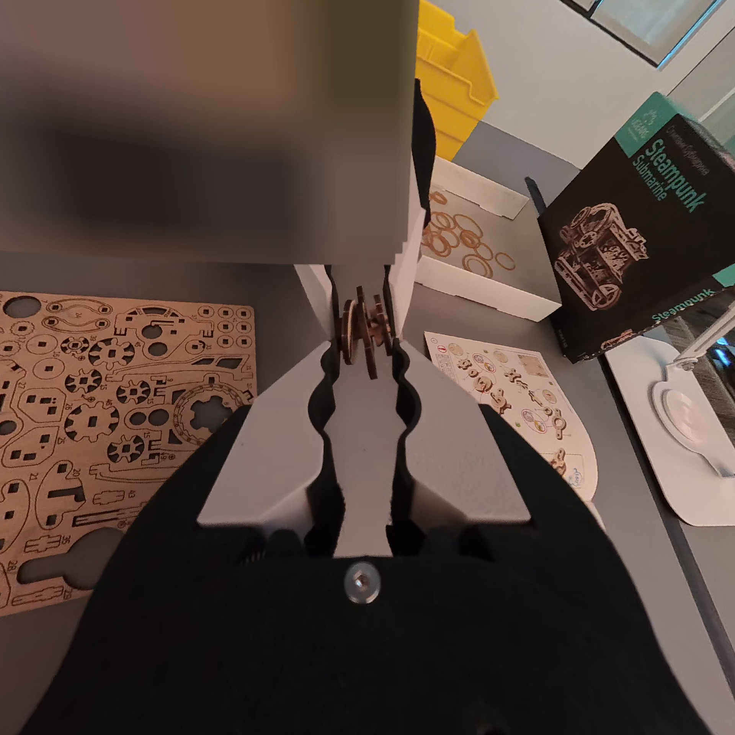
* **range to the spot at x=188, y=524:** 6.3 cm
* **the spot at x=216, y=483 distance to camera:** 7.1 cm
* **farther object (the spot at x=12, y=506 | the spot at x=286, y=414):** the spot at x=12, y=506
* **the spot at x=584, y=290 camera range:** 32.7 cm
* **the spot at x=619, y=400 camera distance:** 34.4 cm
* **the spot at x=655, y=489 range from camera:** 30.2 cm
